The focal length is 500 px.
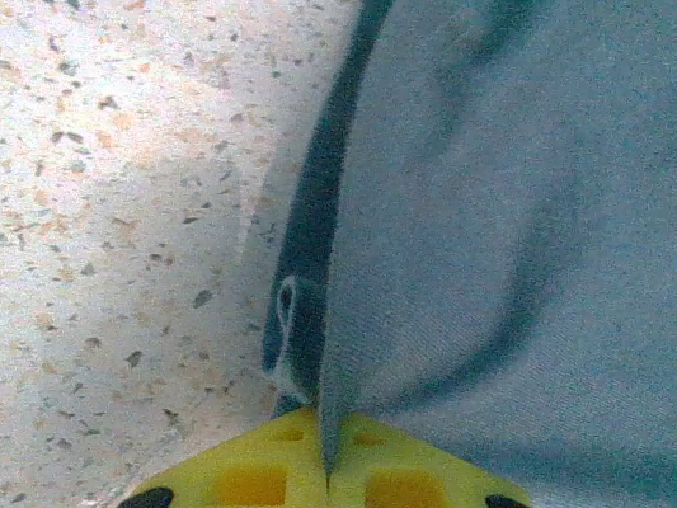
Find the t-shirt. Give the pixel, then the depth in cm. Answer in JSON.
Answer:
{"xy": [525, 208], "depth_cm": 12.2}

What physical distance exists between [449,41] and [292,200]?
5.1cm

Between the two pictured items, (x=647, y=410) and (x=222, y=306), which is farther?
(x=647, y=410)

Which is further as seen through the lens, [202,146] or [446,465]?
[202,146]

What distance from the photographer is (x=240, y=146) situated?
0.349 ft

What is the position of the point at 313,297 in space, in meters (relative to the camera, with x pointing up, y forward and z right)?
(-0.009, 0.104, -0.005)

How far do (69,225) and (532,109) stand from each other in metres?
0.108

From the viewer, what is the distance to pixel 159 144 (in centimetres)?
10.1

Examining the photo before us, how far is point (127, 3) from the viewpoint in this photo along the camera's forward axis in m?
0.097

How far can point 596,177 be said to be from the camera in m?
0.127

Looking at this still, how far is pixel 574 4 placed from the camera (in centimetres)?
12.3

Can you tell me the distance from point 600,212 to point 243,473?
0.353 feet

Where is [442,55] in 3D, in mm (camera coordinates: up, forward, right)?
(45, 113, 24)

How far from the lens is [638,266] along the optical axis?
0.132 meters

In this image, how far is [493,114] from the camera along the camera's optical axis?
118mm

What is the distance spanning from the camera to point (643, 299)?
13.2 centimetres

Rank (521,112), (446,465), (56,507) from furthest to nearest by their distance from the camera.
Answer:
1. (521,112)
2. (56,507)
3. (446,465)

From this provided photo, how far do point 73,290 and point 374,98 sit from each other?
7.5 centimetres
